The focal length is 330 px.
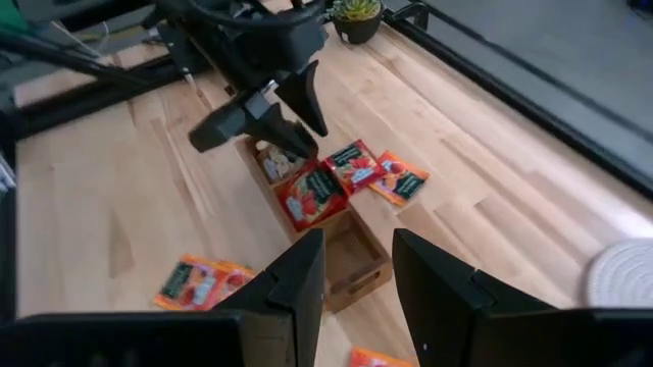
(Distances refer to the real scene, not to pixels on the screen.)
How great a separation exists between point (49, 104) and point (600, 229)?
0.887m

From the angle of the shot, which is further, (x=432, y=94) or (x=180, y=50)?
(x=180, y=50)

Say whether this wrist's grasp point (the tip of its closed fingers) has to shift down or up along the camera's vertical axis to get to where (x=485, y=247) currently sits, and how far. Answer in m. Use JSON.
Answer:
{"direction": "down", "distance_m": 0.057}

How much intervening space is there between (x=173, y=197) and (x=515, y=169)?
0.484 meters

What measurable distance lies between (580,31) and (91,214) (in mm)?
2724

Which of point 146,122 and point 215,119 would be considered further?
point 146,122

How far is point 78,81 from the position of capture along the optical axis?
0.658m

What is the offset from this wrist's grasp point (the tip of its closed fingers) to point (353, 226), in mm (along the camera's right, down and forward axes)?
(14, 32, 290)

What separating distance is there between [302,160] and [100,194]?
31.7 centimetres

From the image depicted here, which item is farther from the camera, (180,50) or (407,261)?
(180,50)

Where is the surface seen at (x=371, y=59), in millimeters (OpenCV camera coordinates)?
(74, -240, 634)

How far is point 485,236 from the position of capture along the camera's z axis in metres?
0.405

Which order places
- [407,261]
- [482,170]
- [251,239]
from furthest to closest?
[482,170] → [251,239] → [407,261]

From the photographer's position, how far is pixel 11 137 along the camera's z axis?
1.834 feet

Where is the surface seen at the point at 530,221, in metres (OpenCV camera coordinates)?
(0.246, 0.046, 0.411)

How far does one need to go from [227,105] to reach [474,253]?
319mm

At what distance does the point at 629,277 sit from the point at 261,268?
410mm

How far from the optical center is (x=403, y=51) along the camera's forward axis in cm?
64.2

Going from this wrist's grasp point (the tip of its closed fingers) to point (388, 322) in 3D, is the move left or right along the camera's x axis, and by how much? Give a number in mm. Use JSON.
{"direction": "right", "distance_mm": 48}

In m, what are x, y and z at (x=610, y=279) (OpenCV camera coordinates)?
(0.301, 0.104, 0.356)

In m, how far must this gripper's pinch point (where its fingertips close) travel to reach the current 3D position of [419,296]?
0.031

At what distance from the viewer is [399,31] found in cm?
68.2

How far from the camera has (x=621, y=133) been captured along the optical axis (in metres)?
1.590

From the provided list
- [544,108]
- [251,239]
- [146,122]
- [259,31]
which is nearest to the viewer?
[259,31]

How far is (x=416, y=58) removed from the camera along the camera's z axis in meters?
0.626

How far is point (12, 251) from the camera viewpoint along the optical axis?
17.25 inches

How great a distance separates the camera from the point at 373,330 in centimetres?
35.0
